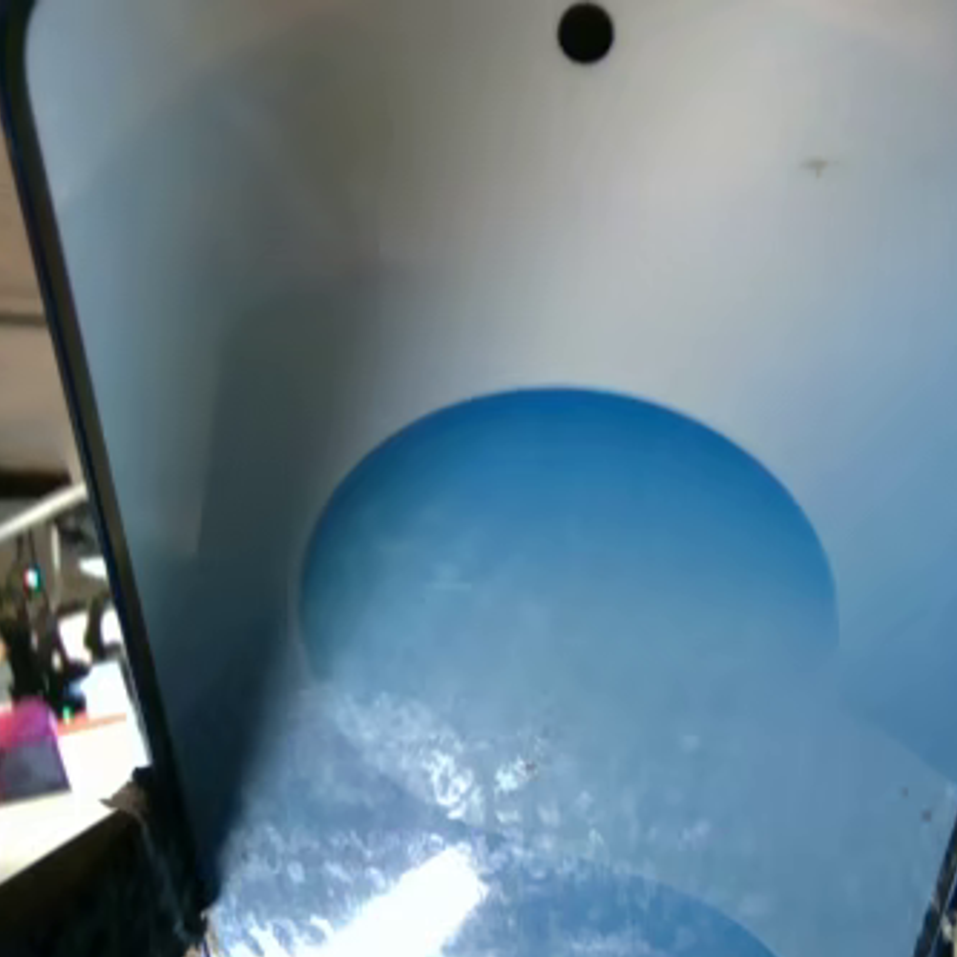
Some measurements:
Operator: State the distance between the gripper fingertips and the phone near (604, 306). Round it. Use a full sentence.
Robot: The distance from the fingertips to the phone near (604, 306) is 6 cm.
